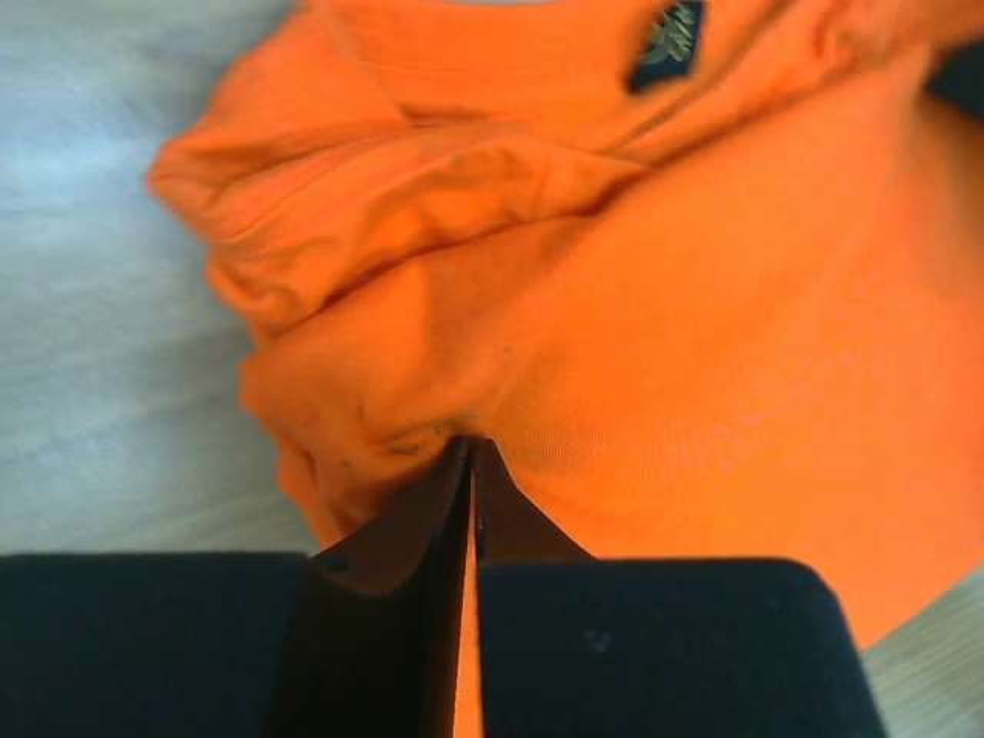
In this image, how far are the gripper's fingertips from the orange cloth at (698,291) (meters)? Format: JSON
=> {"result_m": 0.073}
